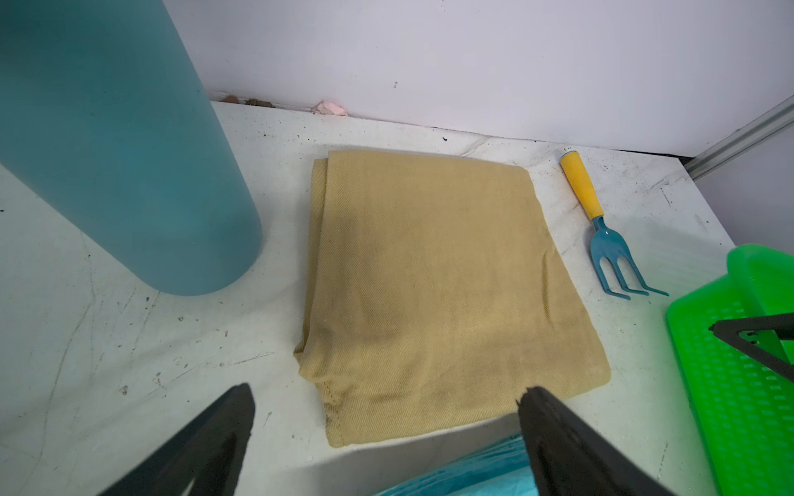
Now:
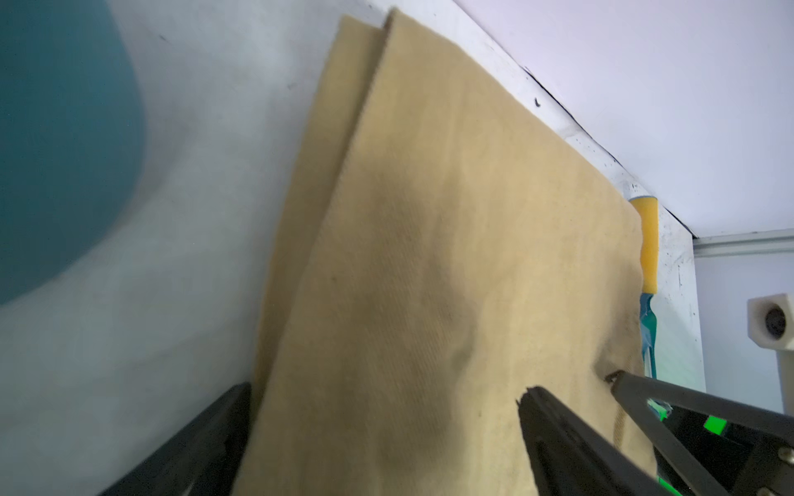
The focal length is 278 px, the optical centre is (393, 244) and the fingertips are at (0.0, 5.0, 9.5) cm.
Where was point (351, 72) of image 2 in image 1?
[322, 177]
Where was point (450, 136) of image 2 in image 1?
[366, 182]
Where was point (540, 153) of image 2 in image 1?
[421, 167]
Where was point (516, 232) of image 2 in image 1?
[419, 208]
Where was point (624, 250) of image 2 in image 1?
[519, 193]
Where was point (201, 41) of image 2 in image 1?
[274, 189]
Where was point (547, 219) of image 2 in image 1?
[441, 196]
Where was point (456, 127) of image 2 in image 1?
[368, 178]
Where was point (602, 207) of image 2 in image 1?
[485, 177]
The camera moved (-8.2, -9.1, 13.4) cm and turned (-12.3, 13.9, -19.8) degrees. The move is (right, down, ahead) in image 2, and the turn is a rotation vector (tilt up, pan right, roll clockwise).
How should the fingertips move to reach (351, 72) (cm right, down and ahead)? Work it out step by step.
Match in image 1: (322, 177)
Lens distortion: small
Corrected for the turn = (322, 177) rotated by (12.3, -13.9, 19.8) degrees = (279, 63)
Shift in x = 279 - 351 = -72 px
Pixels from centre = 279 - 393 = -114 px
Depth = (focal length * move right - pixels from centre * move ahead) / shift = (278 * (-8.2) - (-114) * 13.4) / (-72) = (-2279.6 - (-1527.6)) / (-72) = -752 / (-72) = 10.4 cm
Right of the camera ~ -1.6 cm
Down from the camera ~ -6.0 cm
Offset = (right, down, depth) - fingertips = (-1.6, -6.0, 10.4) - (0.0, 5.0, 9.5) = (-1.6, -11.0, 0.9) cm
Between the fingers? no
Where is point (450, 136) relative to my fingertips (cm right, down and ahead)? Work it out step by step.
Match in image 1: (366, 182)
Lens distortion: small
Corrected for the turn = (366, 182) rotated by (12.3, -13.9, 19.8) degrees = (328, 92)
Shift in x = 328 - 450 = -122 px
Pixels from centre = 328 - 393 = -65 px
Depth = (focal length * move right - pixels from centre * move ahead) / shift = (278 * (-8.2) - (-65) * 13.4) / (-122) = (-2279.6 - (-871)) / (-122) = -1408.6 / (-122) = 11.5 cm
Right of the camera ~ 2.4 cm
Down from the camera ~ -4.2 cm
Offset = (right, down, depth) - fingertips = (2.4, -4.2, 11.5) - (0.0, 5.0, 9.5) = (2.4, -9.2, 2.0) cm
Between the fingers? no
